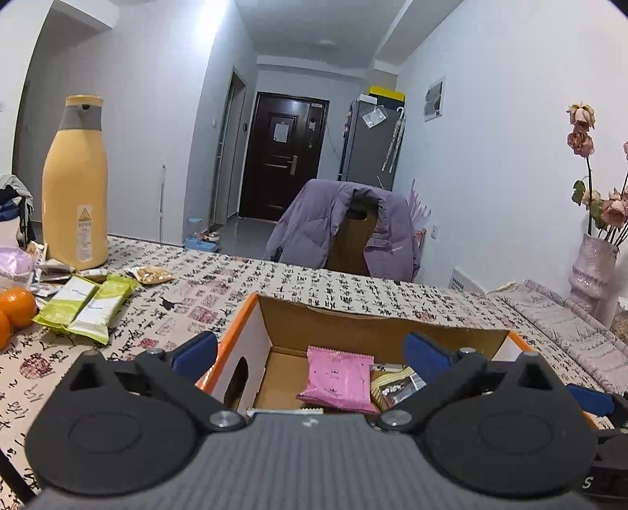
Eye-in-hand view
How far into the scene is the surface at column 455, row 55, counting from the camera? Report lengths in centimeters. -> ~154.3 cm
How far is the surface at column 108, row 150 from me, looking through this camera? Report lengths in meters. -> ~2.246 m
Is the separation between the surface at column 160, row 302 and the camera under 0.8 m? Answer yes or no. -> Yes
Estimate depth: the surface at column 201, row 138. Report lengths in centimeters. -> ~256.0 cm
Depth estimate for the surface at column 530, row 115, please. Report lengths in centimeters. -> ~89.0 cm
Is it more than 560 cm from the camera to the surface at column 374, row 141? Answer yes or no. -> No
